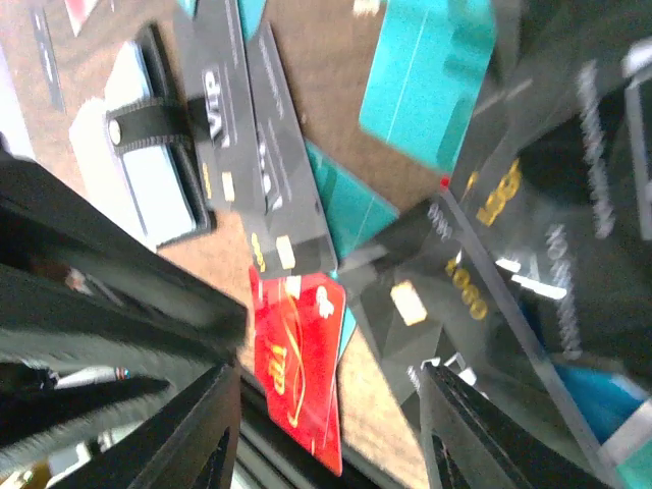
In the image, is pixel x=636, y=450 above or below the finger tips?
Below

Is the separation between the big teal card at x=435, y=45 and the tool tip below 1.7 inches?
No

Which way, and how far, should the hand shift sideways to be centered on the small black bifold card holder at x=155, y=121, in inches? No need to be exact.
3 inches left

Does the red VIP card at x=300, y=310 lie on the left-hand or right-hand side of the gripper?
Left

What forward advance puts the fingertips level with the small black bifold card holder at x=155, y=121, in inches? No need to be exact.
Approximately 4 inches

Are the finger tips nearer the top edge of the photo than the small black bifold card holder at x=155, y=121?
No

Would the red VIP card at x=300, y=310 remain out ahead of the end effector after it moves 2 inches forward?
Yes

